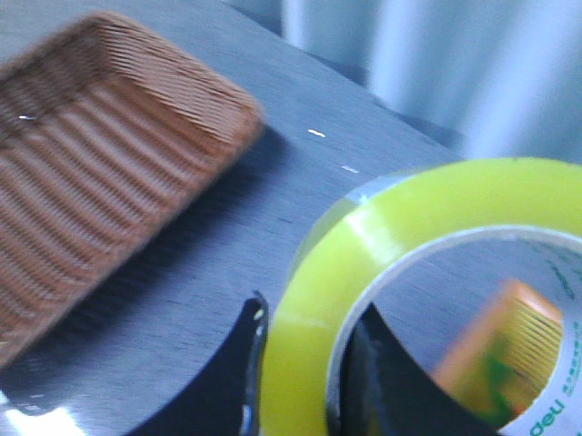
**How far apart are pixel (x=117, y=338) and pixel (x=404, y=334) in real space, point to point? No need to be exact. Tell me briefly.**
Close to 10 inches.

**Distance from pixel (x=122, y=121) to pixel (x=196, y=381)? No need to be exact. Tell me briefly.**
About 18 inches.

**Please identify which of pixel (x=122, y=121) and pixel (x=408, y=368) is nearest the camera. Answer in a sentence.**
It's pixel (x=408, y=368).

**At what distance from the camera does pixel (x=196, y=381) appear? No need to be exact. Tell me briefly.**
3 inches, roughly.

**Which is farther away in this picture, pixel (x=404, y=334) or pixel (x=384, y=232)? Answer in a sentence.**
I think pixel (x=404, y=334).

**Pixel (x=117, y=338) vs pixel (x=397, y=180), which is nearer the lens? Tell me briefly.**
Pixel (x=397, y=180), it seems.

